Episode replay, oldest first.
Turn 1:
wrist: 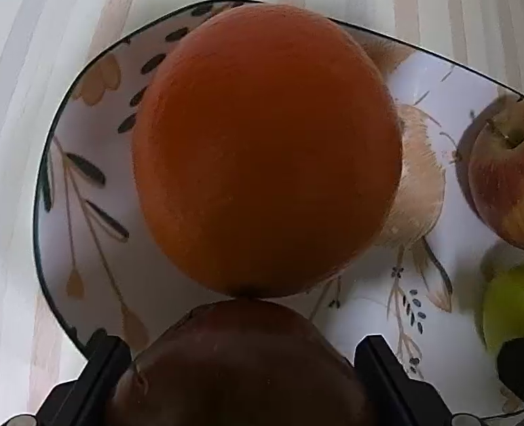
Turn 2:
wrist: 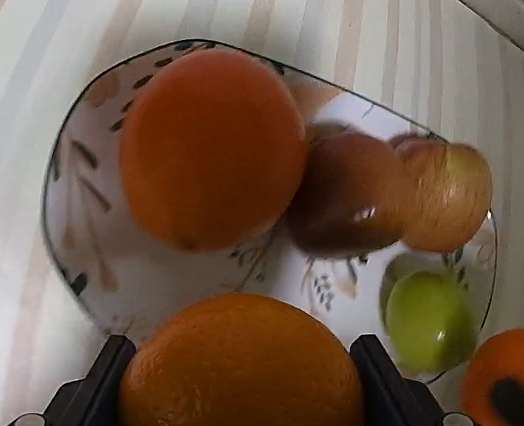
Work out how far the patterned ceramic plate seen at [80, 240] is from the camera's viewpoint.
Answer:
0.175 meters
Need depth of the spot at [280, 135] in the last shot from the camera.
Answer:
0.154 meters
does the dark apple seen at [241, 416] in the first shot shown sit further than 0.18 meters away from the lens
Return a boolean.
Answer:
False
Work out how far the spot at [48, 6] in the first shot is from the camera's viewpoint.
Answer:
0.157 meters
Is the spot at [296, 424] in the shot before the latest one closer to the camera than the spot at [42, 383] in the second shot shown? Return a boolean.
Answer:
True
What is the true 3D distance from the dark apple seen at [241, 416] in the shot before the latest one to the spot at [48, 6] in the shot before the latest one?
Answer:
0.184 meters
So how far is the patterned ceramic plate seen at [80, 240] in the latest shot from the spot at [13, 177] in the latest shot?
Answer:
0.055 meters
